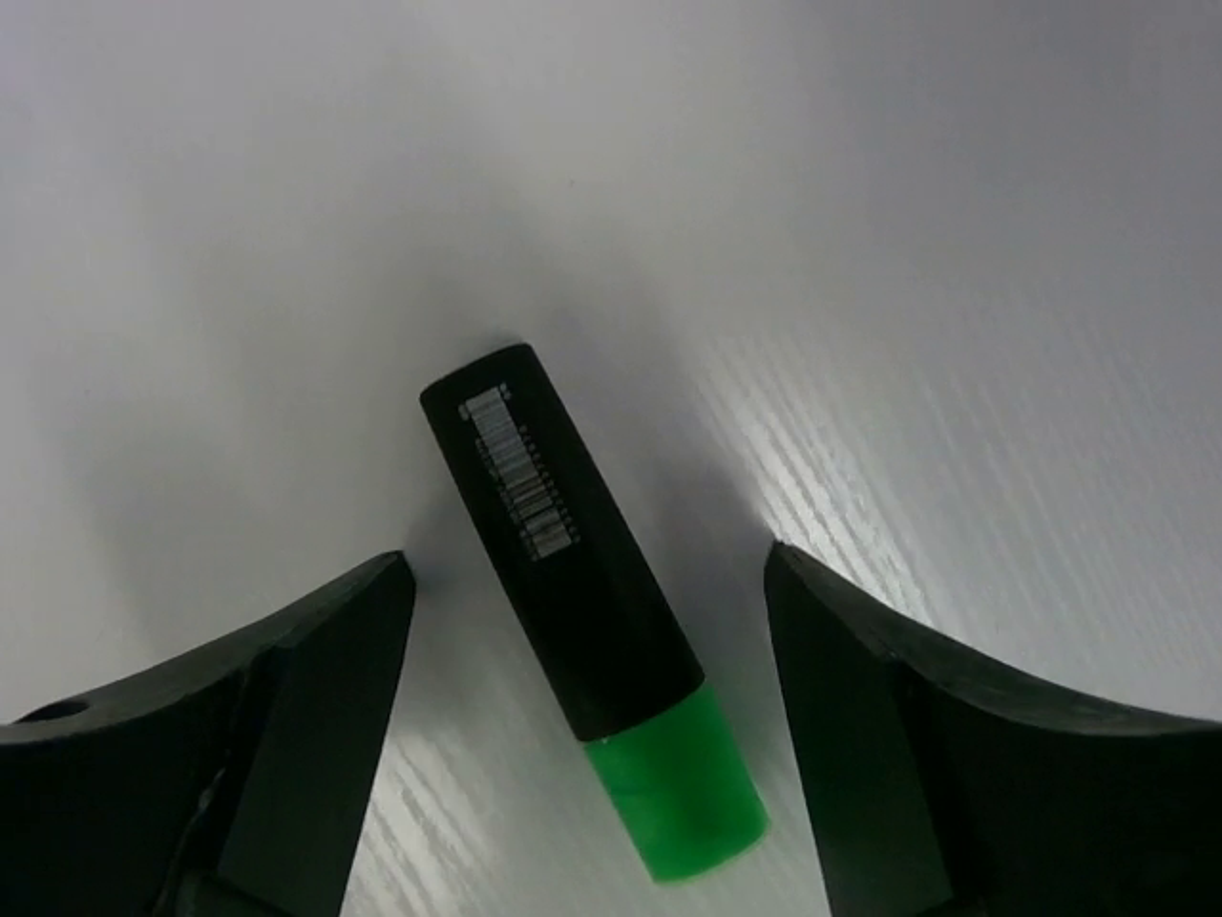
Looking at the highlighter, how wide is it, in millimetres?
Answer: 25
How long is the highlighter in reality, in millimetres?
Answer: 102
will need to grip the green cap, how wide is it
Report lengths in millimetres.
Answer: 24
